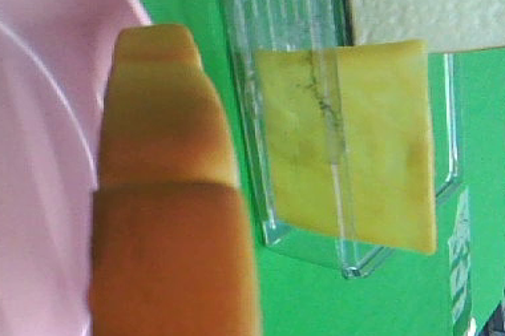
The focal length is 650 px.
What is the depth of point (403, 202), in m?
0.249
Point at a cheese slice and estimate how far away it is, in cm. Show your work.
Position in the image: (383, 120)
Edges: (340, 48), (353, 238)
Apparent span = sqrt((353 - 340)^2 + (238 - 48)^2) = 190 px
True span ≈ 7.6 cm
Depth = focal length * true span / apparent span = 650 * 7.6 / 190 = 26.0 cm
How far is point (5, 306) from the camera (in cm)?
20.3
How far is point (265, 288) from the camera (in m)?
0.322
